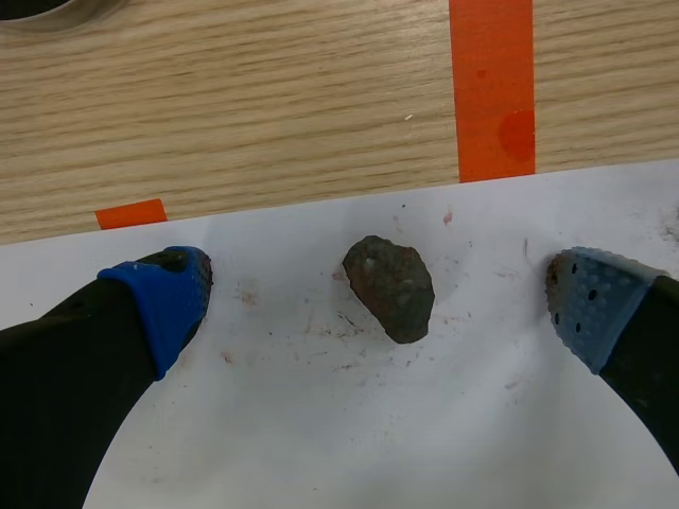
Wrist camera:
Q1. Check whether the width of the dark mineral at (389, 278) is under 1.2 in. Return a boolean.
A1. true

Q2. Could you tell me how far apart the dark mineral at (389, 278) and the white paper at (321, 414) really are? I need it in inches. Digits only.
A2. 2.2

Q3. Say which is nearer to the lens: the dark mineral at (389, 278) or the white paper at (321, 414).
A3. dark mineral

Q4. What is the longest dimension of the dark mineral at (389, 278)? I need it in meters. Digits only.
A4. 0.031

